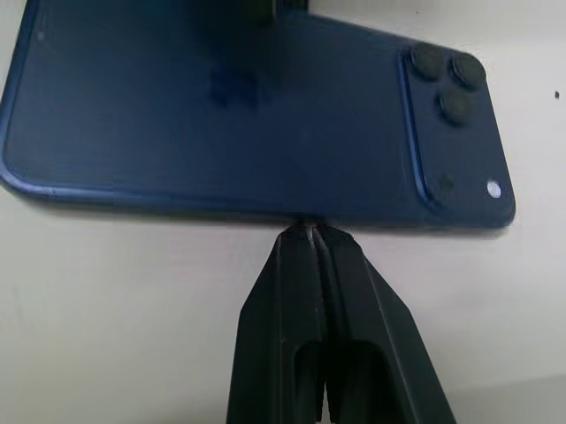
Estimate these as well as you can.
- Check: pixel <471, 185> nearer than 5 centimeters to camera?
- no
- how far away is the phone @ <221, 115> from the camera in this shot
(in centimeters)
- Depth: 9.7 centimeters.
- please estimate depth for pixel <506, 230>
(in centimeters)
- 13.5 centimeters.
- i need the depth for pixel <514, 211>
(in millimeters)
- Its depth is about 121 millimeters.
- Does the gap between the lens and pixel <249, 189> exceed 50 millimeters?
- yes
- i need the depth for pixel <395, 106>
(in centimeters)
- 11.8 centimeters or so.
